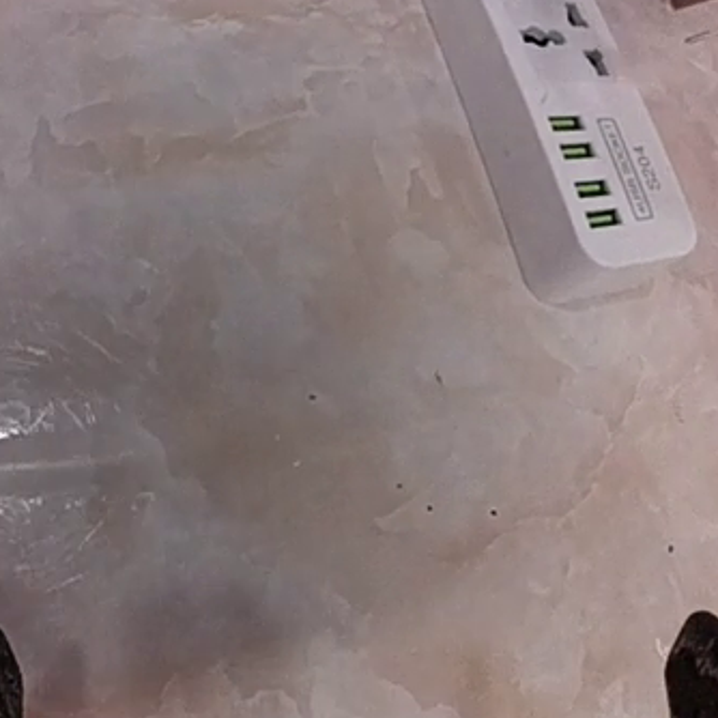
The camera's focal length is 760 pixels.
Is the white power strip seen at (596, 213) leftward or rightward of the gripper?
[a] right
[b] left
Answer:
a
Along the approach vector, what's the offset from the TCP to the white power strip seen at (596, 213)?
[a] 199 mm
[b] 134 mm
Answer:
b
